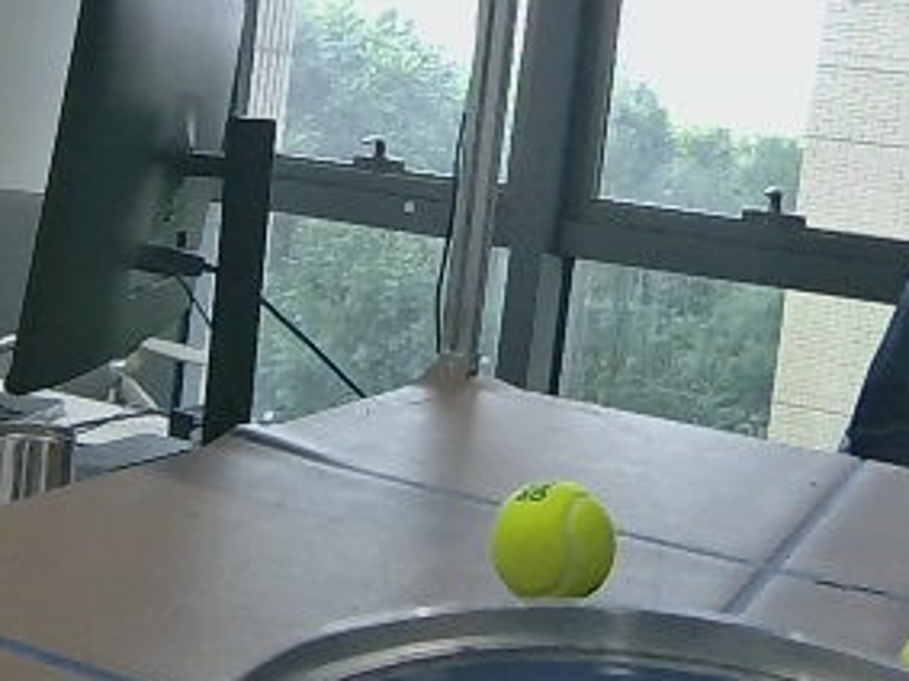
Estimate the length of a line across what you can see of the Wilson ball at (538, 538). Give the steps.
Physical span ~ 6.5 cm
Endpoints: (493, 538), (615, 538)
Span in pixels = 615 - 493 = 122 px
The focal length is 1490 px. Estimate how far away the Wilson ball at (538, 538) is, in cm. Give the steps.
Distance from the camera = focal length * physical span / span in pixels = 1490 * 6.5 / 122 = 79.4 cm
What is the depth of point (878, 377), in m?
2.41
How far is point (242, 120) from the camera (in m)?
1.25
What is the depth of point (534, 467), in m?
1.12
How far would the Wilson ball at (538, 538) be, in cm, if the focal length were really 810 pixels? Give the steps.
Distance from the camera = focal length * physical span / span in pixels = 810 * 6.5 / 122 = 43.2 cm
